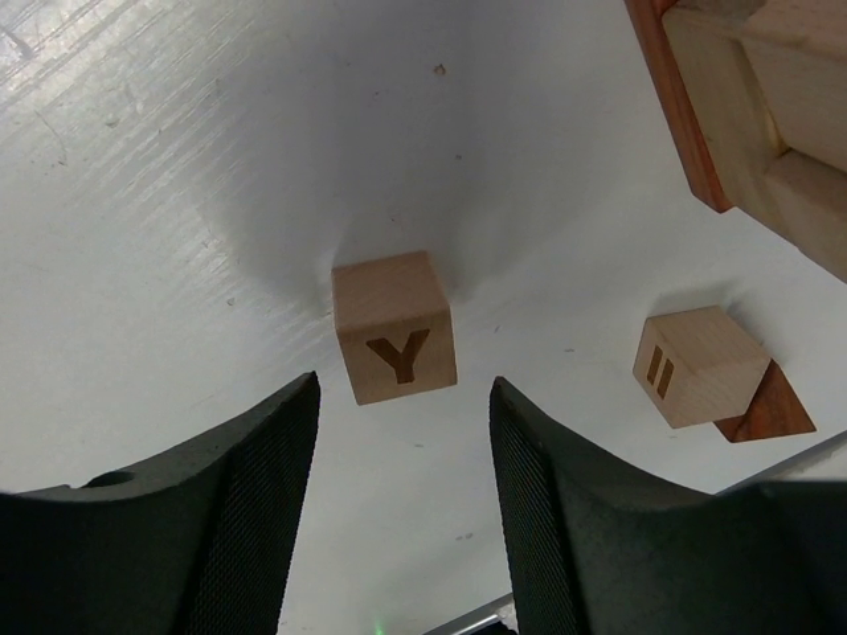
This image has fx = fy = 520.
Tell me how far into the scene the reddish-brown wedge at (772, 413) sits, measured from the camera.
A: 32.2 centimetres
B: 53.4 centimetres
C: 19.4 centimetres
C
Give the lateral move that would center the gripper on the reddish-brown wedge at (772, 413).
A: 13.9 centimetres left
B: 13.9 centimetres right
B
